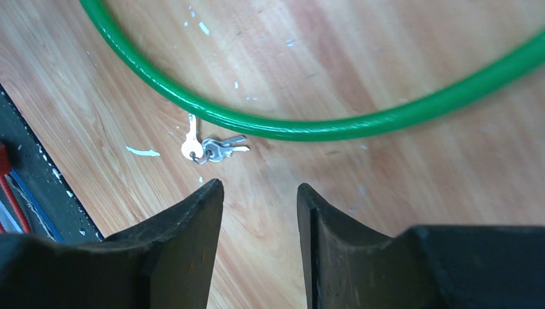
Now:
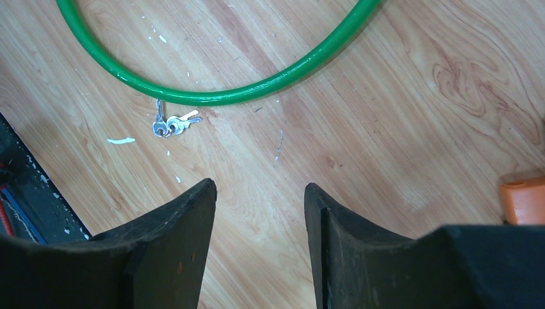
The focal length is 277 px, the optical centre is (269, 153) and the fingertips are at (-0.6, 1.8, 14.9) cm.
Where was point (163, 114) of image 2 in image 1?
[198, 132]
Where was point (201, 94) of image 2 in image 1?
[254, 121]
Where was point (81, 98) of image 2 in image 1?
[95, 90]
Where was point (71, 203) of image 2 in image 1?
[85, 205]
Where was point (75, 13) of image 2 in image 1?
out of view
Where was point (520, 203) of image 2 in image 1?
out of view
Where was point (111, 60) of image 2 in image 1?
[132, 49]
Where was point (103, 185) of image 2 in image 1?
[120, 196]
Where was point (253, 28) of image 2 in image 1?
[347, 32]
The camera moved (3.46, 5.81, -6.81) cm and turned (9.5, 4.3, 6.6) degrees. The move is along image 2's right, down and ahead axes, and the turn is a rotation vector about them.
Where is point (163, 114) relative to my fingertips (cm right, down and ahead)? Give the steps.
Same point in image 1: (198, 132)
Lens distortion: small
Without the rotation = (198, 132) rotated by (-9.5, -4.3, -6.6) degrees = (176, 188)
Shift in y = 188 - 114 = 74 px
Pixels from centre = 188 - 153 = 35 px
Depth = (focal length × move down - pixels from centre × move ahead) / shift = (277 × 5.81 - 35 × (-6.81)) / 74 = (1609.37 - (-238.35)) / 74 = 1847.72 / 74 = 25.0 cm
Right of the camera = (x - centre x) × depth / focal length = (163 - 269) × 25.0 / 277 = -9.6 cm
Down from the camera = (y - centre y) × depth / focal length = (114 - 153) × 25.0 / 277 = -3.5 cm
Offset = (right, down, depth) - fingertips = (-9.6, -3.5, 25.0) - (-0.6, 1.8, 14.9) = (-9.0, -5.3, 10.1) cm
Between the fingers? no
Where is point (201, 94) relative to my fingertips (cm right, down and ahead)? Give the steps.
Same point in image 1: (254, 121)
Lens distortion: small
Without the rotation = (254, 121) rotated by (-9.5, -4.3, -6.6) degrees = (232, 170)
Shift in y = 170 - 94 = 76 px
Pixels from centre = 170 - 153 = 17 px
Depth = (focal length × move down - pixels from centre × move ahead) / shift = (277 × 5.81 - 17 × (-6.81)) / 76 = (1609.37 - (-115.77)) / 76 = 1725.14 / 76 = 22.7 cm
Right of the camera = (x - centre x) × depth / focal length = (201 - 269) × 22.7 / 277 = -5.6 cm
Down from the camera = (y - centre y) × depth / focal length = (94 - 153) × 22.7 / 277 = -4.8 cm
Offset = (right, down, depth) - fingertips = (-5.6, -4.8, 22.7) - (-0.6, 1.8, 14.9) = (-5.0, -6.6, 7.8) cm
Between the fingers? no
